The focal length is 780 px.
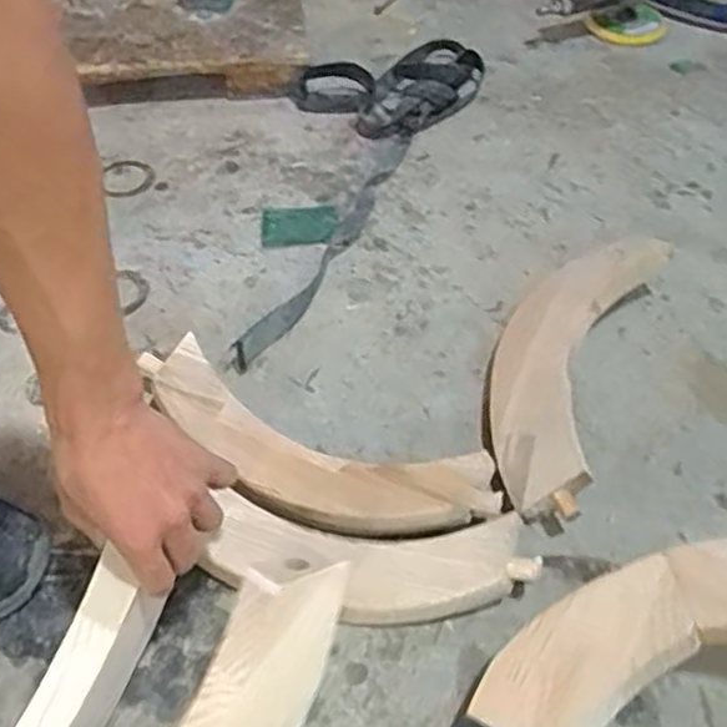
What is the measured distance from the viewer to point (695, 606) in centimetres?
49.4

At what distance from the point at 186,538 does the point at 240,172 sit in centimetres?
56.6

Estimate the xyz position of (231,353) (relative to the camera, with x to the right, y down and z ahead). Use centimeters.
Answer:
(-12.5, -0.9, 73.9)

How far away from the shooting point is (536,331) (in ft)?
2.28

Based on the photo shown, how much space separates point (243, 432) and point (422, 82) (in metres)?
0.55

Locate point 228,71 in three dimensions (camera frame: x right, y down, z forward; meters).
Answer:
(-0.175, -0.379, 1.015)

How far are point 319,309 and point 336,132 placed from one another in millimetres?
321

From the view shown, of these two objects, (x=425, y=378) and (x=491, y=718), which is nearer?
(x=491, y=718)

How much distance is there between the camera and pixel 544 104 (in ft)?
3.35

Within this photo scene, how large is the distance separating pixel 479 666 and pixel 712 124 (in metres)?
0.76

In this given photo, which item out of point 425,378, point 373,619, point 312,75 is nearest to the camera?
point 373,619

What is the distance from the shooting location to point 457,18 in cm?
117.9

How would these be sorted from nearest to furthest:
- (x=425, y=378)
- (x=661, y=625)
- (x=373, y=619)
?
1. (x=661, y=625)
2. (x=373, y=619)
3. (x=425, y=378)

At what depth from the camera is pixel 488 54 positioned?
1108mm

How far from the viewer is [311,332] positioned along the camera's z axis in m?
0.76

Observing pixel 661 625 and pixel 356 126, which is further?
pixel 356 126

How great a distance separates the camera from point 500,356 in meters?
0.71

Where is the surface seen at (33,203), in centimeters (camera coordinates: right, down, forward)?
(-14.5, -7.0, 34.6)

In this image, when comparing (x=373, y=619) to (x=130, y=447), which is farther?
(x=373, y=619)

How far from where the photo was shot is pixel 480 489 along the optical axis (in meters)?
0.60

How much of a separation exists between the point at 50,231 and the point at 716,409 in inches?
23.02

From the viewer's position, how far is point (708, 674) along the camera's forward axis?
55.4 cm

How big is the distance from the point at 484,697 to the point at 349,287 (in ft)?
1.41
